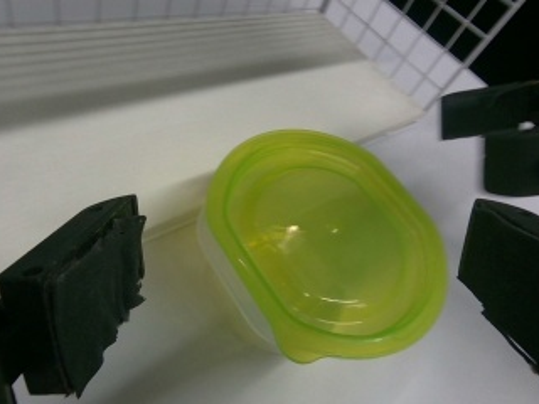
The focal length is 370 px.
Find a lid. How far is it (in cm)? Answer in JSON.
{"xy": [327, 244], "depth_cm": 15.0}
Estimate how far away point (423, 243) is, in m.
0.164
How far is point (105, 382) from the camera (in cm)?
14.3
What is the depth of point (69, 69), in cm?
21.1
